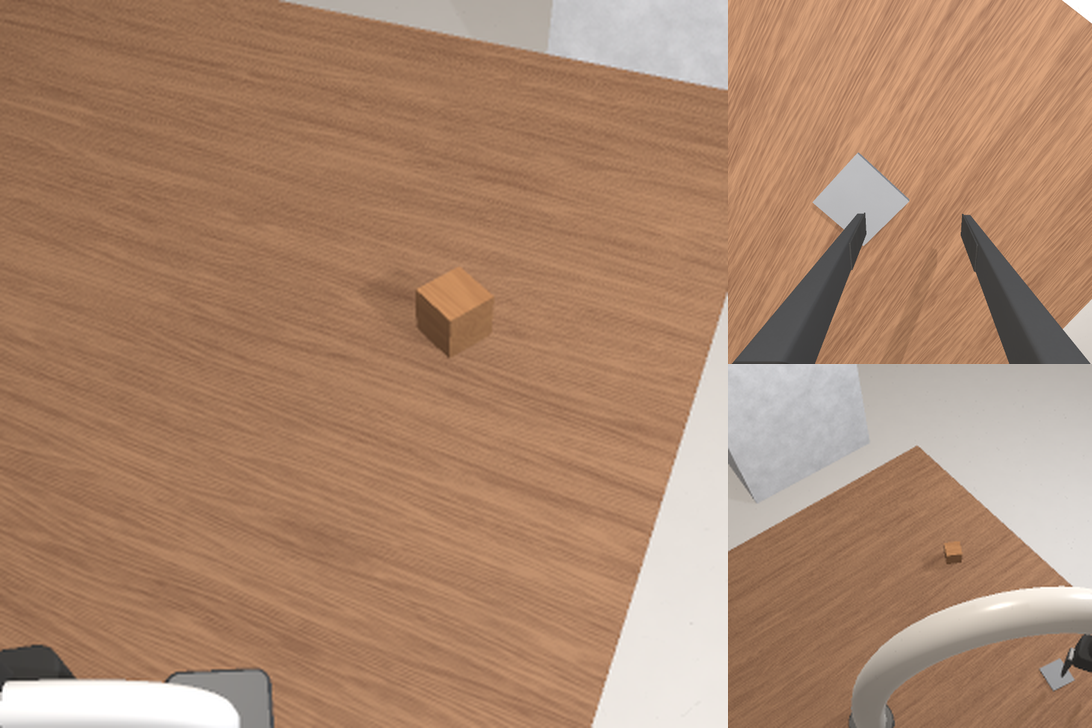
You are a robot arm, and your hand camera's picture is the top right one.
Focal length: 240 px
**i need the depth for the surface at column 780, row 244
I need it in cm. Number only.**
19.6

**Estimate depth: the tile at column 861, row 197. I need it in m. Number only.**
0.180

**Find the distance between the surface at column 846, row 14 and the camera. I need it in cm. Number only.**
15.6

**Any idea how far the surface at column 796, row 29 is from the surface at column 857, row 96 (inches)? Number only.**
2.2

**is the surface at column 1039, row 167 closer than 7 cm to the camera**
Nope

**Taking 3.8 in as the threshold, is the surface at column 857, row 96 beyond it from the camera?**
Yep

